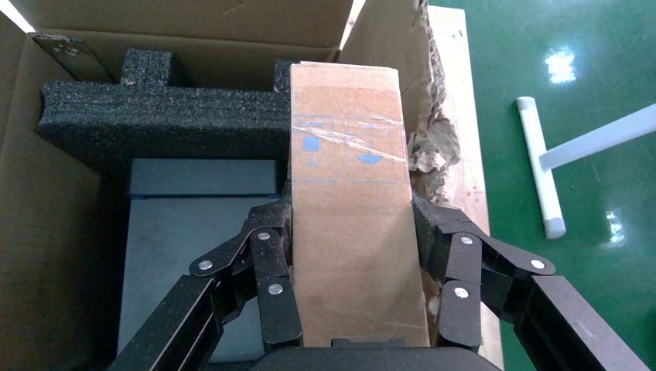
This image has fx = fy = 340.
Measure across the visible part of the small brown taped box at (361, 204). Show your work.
Physical span ≈ 5.1 cm
Endpoints: (293, 211), (411, 199)
Span in the image = √((411 - 293)² + (211 - 199)²) = 119 px
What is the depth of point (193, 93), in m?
0.298
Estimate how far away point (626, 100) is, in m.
1.331
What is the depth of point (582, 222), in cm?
116.8
